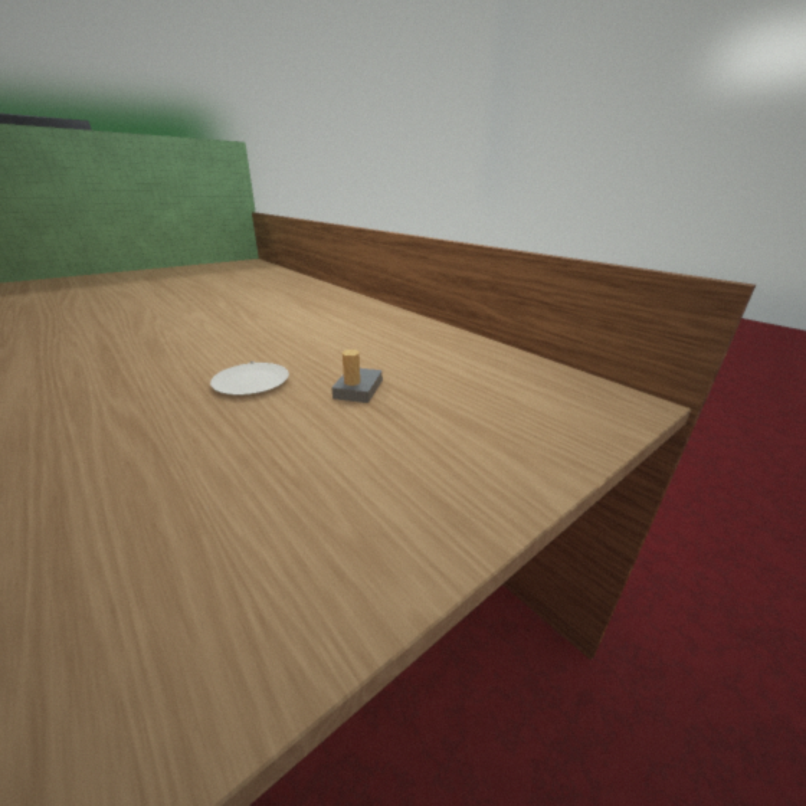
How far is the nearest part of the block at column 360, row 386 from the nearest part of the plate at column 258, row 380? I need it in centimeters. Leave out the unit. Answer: 9.8
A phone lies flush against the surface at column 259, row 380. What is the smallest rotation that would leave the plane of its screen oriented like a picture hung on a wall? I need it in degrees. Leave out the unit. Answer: 89
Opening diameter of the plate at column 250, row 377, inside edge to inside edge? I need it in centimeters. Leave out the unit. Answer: 12.7
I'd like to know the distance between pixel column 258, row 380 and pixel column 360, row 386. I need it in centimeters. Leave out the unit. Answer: 19.8
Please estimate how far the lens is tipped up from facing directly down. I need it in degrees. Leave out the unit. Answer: 61
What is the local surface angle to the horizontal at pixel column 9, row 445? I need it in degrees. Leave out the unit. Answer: 0
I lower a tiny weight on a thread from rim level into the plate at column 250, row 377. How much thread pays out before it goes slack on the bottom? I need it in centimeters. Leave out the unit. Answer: 0.7
